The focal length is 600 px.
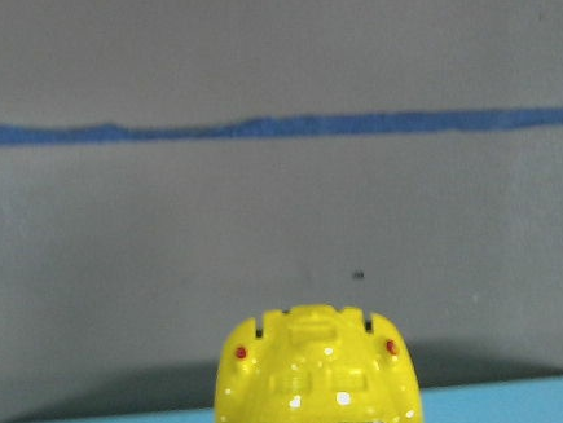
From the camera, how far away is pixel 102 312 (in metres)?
0.279

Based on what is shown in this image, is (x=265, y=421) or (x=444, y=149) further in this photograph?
(x=444, y=149)

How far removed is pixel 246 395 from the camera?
0.127 metres

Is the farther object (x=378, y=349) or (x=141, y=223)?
(x=141, y=223)

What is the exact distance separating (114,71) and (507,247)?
0.647 feet

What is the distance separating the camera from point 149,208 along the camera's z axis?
271 millimetres

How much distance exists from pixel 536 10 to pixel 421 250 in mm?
118

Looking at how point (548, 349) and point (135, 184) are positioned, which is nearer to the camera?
point (135, 184)

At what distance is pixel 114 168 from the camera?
0.875 feet

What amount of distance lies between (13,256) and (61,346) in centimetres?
4.8

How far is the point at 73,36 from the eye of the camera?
254mm

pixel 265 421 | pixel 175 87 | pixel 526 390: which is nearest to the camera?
pixel 265 421

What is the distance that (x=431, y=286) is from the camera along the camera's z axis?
0.938 ft

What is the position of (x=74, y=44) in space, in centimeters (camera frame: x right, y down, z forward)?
(-9.0, -7.3, 25.5)

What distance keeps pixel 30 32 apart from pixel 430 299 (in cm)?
21.7

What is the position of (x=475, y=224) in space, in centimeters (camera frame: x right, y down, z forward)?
(9.0, 0.6, 28.1)

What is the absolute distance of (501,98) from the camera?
0.270 meters

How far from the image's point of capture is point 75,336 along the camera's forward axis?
0.281 m

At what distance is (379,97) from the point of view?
0.876ft

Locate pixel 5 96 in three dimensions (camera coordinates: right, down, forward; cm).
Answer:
(-12.1, -5.1, 25.7)

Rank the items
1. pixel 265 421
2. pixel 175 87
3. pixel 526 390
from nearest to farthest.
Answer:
pixel 265 421 → pixel 175 87 → pixel 526 390

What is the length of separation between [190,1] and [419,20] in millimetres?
101

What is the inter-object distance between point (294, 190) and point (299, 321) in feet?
0.471
